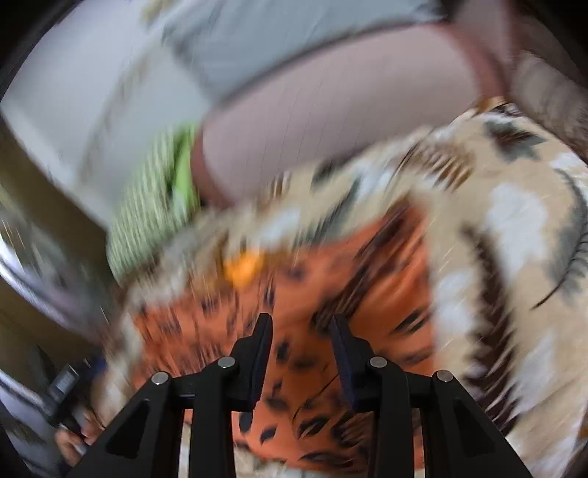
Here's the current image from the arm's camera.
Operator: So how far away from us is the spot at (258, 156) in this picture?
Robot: Around 42.5cm.
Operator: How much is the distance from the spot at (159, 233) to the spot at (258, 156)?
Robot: Estimated: 30.5cm.
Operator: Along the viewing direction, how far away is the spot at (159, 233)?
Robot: It's about 48.3cm away.
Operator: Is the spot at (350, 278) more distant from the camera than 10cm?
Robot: Yep
